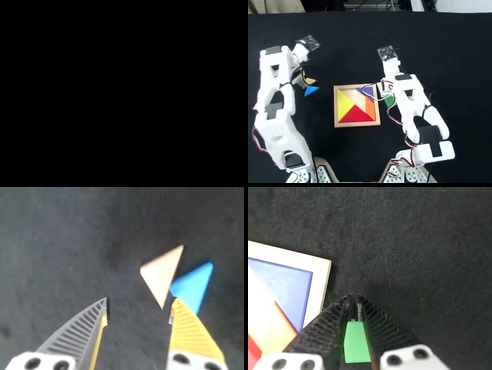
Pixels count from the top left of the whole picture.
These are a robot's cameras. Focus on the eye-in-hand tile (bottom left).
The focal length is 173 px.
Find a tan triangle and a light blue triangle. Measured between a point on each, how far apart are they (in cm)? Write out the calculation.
Tan triangle: at (161, 273), depth ≈ 13.4 cm
Light blue triangle: at (192, 285), depth ≈ 13.0 cm
Difference across the image ≈ 2.4 cm
Depth difference = 13.4 − 13.0 = 0.4 cm
Distance = √(difference across the image² + depth difference²) = √(2.4² + 0.4²) = 2.4 cm
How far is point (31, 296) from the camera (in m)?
0.167
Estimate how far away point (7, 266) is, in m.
0.164
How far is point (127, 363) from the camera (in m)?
0.167
